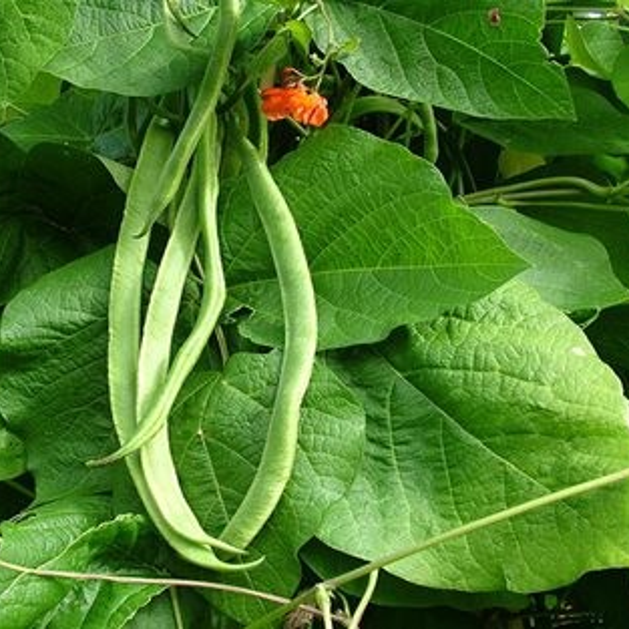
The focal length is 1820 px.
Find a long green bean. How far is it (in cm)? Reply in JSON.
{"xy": [125, 376], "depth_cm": 87.2}
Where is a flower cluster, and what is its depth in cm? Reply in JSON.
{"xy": [294, 101], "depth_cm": 94.0}
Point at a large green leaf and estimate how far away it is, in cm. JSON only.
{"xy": [491, 449], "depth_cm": 88.4}
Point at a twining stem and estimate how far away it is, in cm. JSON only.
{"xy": [129, 579], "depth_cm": 83.8}
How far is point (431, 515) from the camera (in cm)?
87.4
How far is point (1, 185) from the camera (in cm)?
101.5
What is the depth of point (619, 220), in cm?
107.8
